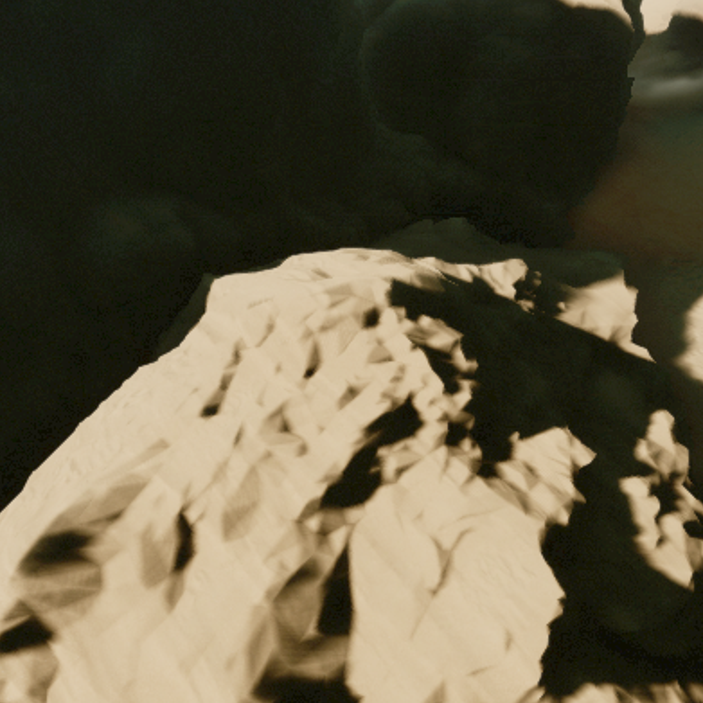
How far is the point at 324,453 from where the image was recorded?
11900mm

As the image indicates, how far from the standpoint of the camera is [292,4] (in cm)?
2235

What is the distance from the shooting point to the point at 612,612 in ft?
42.0

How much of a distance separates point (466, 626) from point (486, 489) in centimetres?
285

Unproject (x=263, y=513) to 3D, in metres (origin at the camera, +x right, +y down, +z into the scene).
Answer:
(-1.78, 3.20, 11.21)

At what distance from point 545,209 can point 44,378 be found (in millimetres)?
24991

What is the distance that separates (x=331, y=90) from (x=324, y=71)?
97cm

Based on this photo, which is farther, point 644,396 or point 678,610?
point 644,396

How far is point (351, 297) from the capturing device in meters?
13.2

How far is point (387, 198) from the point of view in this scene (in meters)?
26.7

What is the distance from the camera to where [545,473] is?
45.3 ft

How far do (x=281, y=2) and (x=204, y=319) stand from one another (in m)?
13.9

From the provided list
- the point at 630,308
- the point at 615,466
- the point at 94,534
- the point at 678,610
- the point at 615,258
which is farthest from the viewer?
the point at 615,258

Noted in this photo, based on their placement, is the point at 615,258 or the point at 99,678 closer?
the point at 99,678

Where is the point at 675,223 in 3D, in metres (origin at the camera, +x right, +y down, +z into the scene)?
(15.49, -6.18, 29.83)

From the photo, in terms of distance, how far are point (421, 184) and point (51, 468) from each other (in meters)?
21.8

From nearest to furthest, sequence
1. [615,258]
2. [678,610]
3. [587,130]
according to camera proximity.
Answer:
[678,610] → [615,258] → [587,130]

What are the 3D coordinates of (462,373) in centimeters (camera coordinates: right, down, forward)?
(252, 51, 1378)

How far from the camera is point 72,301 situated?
18.6 m

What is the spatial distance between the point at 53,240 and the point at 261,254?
7.64 meters

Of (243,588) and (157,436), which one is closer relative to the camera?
(243,588)

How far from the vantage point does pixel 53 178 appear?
2011 cm

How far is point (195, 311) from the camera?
17756 millimetres
